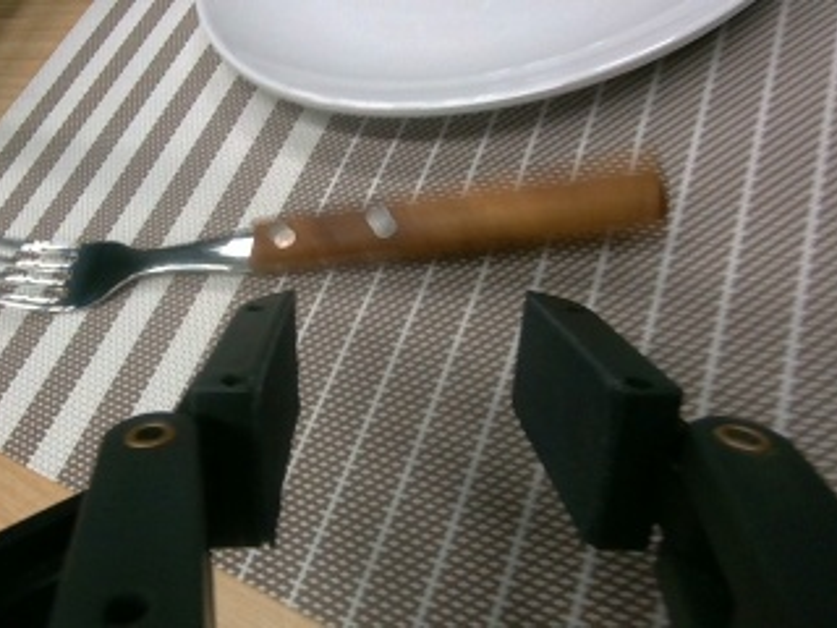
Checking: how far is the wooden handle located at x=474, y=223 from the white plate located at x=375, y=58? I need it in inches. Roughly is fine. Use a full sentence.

Taking depth into account, the wooden handle located at x=474, y=223 and the white plate located at x=375, y=58 are 3 inches apart.

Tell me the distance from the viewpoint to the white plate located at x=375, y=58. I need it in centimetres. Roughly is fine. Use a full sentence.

Along the camera's viewing axis, the white plate located at x=375, y=58 is 17 centimetres out.

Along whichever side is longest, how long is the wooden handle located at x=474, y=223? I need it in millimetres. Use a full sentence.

A ruler laid along the wooden handle located at x=474, y=223 would read about 98 millimetres.

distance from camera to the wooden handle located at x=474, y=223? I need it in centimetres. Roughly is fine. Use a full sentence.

Relative to the camera, the wooden handle located at x=474, y=223 sits at a depth of 13 centimetres.

